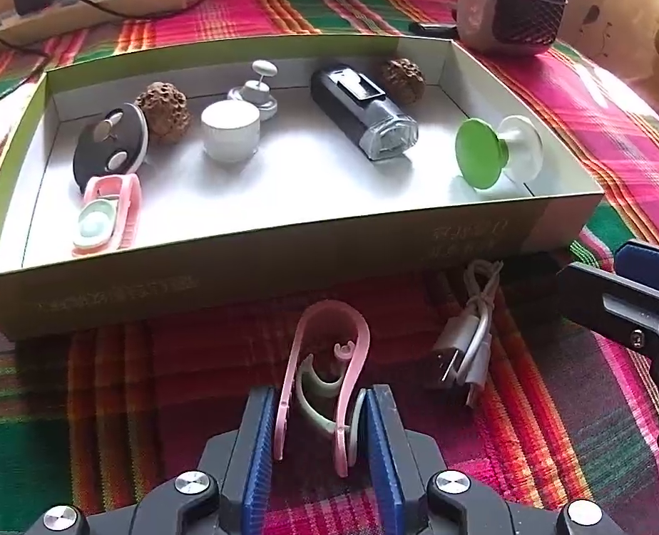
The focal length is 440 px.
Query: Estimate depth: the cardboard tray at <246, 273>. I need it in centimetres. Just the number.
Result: 13.3
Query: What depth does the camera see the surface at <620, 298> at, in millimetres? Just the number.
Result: 108
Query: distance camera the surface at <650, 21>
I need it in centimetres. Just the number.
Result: 49.8
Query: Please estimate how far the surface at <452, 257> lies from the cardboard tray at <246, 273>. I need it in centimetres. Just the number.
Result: 7.7
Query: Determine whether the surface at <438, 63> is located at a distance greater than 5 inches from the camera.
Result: Yep
